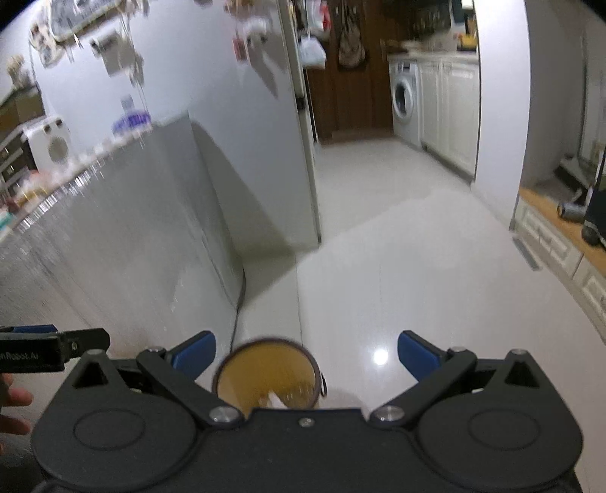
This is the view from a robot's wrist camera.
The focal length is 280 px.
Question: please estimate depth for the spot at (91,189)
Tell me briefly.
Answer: I'd say 0.38 meters.

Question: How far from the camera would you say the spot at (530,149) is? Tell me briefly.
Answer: Roughly 0.98 meters.

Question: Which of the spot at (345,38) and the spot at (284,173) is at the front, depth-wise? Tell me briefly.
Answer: It looks like the spot at (284,173) is nearer.

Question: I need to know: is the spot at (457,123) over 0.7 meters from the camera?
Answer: yes

